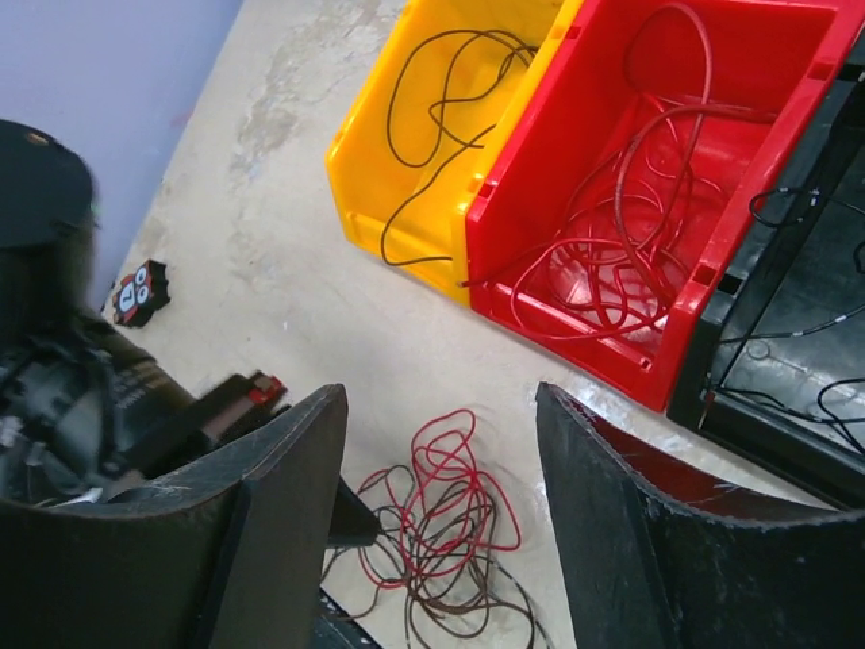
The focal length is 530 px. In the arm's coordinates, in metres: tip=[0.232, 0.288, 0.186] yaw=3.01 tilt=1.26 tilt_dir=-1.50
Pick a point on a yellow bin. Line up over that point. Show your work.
Yellow bin: at (434, 39)
Where the gripper would land: (605, 451)
Gap right in the picture ≈ -0.066 m
Gap up in the picture ≈ 0.259 m
Picture right, in the arm's axes = (cos(yaw), sin(yaw)) = (cos(3.01), sin(3.01)) = (-0.991, 0.131)
Picture up, in the arm's axes = (-sin(yaw), cos(yaw)) = (-0.131, -0.991)
Move = gap right * picture right + gap up * picture up = -0.066 * (-0.991, 0.131) + 0.259 * (-0.131, -0.991) = (0.031, -0.265) m
Goal = tip + move = (0.232, 0.288) + (0.031, -0.265) = (0.263, 0.023) m
Length of the move = sqrt(0.031^2 + (-0.265)^2) = 0.267 m
Lined up before the move (within 0.02 m)? 0.267 >= 0.02, so no
